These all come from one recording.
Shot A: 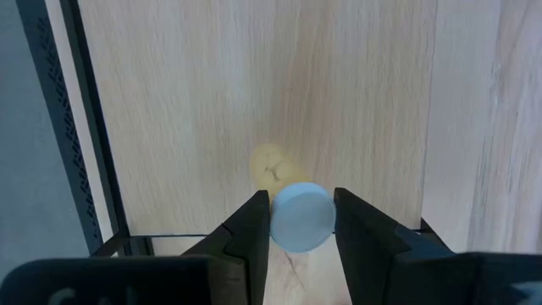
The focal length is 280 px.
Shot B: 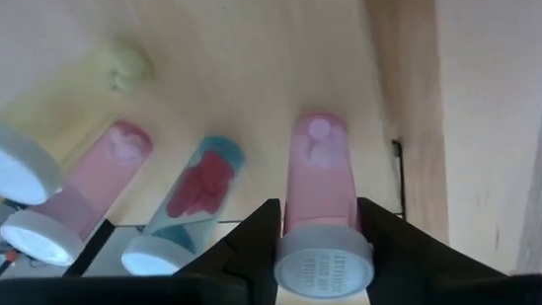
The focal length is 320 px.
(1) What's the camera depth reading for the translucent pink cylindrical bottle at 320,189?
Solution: 0.098 m
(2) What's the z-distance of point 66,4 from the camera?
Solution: 0.119 m
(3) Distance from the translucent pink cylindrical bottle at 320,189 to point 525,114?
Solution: 0.123 m
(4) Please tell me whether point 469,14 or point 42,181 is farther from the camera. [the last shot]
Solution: point 469,14
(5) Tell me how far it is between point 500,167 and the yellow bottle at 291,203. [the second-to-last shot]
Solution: 0.199 m
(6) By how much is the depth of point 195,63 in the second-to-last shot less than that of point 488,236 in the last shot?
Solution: 0.049 m
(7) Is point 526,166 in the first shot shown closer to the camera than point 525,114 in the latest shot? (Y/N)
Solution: N
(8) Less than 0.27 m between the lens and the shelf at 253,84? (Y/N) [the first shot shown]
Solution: Y
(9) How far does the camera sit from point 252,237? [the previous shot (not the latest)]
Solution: 0.071 m
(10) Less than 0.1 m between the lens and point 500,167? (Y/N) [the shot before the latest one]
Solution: N
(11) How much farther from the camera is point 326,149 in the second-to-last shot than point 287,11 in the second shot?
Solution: 0.068 m
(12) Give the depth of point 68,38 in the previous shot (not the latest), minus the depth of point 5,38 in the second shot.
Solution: 0.047 m
